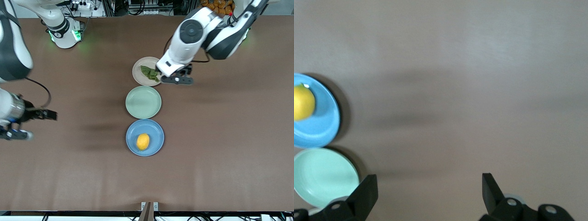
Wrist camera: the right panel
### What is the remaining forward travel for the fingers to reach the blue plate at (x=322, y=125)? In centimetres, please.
roughly 29.3 centimetres

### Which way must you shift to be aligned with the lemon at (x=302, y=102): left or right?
left

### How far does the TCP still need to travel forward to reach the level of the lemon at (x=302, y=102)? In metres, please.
roughly 0.245 metres

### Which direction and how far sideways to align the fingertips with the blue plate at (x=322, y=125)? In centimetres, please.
left by 29.5 centimetres

